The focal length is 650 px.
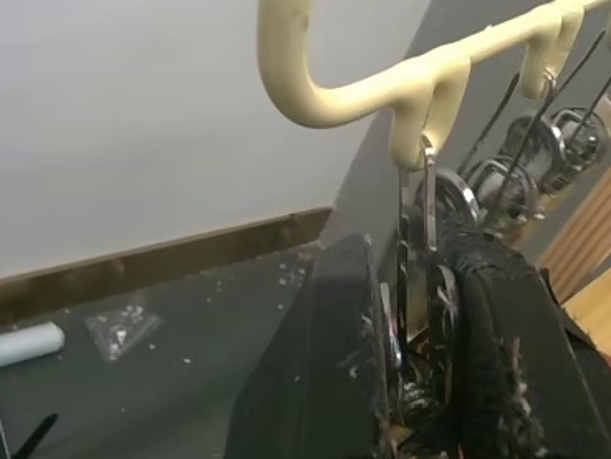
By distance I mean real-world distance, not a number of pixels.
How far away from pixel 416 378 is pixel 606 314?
17.96 inches

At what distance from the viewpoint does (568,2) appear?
0.111 m

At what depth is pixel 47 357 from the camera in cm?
102.2

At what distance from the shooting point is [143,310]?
3.788ft

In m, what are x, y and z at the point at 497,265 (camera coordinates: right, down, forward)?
(0.024, 0.004, 0.079)

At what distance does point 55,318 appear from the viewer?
1082 millimetres

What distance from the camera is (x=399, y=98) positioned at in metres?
0.083

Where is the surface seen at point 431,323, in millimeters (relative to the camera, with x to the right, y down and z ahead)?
(16, 12, 83)

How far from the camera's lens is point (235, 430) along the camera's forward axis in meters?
0.067

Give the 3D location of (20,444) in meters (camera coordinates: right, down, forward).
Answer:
(-0.380, 0.287, 0.919)

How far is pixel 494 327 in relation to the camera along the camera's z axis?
2.77 inches

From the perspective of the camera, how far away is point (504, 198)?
0.392 feet

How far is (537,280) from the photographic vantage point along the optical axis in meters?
0.077
